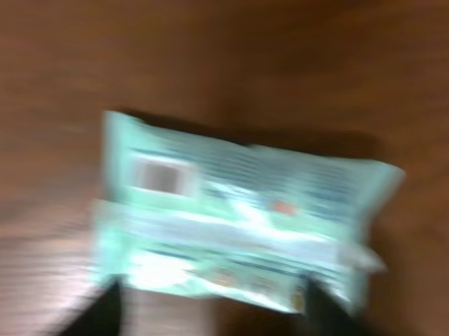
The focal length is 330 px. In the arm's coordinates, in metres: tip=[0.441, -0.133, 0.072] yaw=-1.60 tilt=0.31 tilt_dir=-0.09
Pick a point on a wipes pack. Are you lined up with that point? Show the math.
Wipes pack: pixel (230, 217)
Going straight down, the gripper lands at: (206, 243)
Gap right in the image ≈ 0.011 m
Gap up in the image ≈ 0.012 m
Image right, in the arm's axes = (cos(yaw), sin(yaw)) = (cos(-1.60), sin(-1.60)) = (-0.029, -1.000)
Image up, in the arm's axes = (-sin(yaw), cos(yaw)) = (1.000, -0.029)
Move = gap right · image right + gap up · image up = 0.011 · (-0.029, -1.000) + 0.012 · (1.000, -0.029) = (0.012, -0.011) m
Target = tip + move = (0.441, -0.133) + (0.012, -0.011) = (0.453, -0.144) m
Length of the move = √(0.012² + (-0.011)²) = 0.016 m
Lined up (within 0.02 m)? 0.016 < 0.02, so yes
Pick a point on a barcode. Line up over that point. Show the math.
Barcode: pixel (165, 177)
Going straight down, the gripper lands at: (206, 243)
Gap right in the image ≈ -0.019 m
Gap up in the image ≈ 0.029 m
Image right, in the arm's axes = (cos(yaw), sin(yaw)) = (cos(-1.60), sin(-1.60)) = (-0.029, -1.000)
Image up, in the arm's axes = (-sin(yaw), cos(yaw)) = (1.000, -0.029)
Move = gap right · image right + gap up · image up = -0.019 · (-0.029, -1.000) + 0.029 · (1.000, -0.029) = (0.030, 0.018) m
Target = tip + move = (0.441, -0.133) + (0.030, 0.018) = (0.471, -0.115) m
Length of the move = √(0.030² + 0.018²) = 0.035 m
Lined up before the move (within 0.02 m)? 0.035 ≥ 0.02, so no
